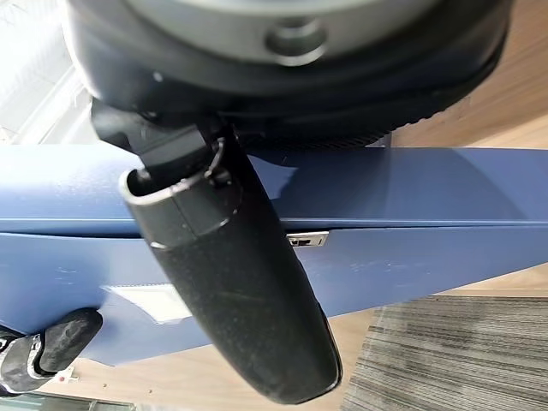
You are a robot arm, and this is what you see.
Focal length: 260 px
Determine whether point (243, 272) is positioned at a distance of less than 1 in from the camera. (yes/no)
No
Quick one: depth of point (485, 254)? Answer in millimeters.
119 mm
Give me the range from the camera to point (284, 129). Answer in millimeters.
69 mm
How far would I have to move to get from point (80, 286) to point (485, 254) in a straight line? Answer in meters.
0.182 m
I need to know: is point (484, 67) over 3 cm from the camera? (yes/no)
Yes
